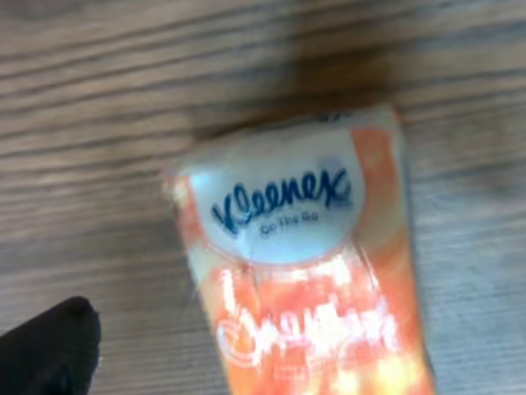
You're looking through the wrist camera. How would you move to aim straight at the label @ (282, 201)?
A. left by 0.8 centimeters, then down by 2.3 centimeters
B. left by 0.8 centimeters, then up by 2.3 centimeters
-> B. left by 0.8 centimeters, then up by 2.3 centimeters
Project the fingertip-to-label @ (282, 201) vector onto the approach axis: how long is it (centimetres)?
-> 1.1 centimeters.
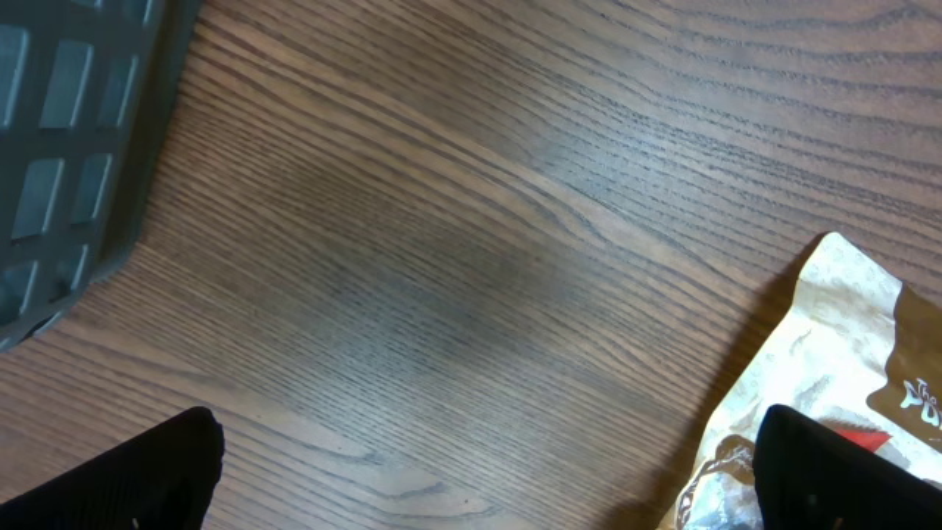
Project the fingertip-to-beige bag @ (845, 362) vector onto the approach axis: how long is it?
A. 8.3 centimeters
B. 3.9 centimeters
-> A. 8.3 centimeters
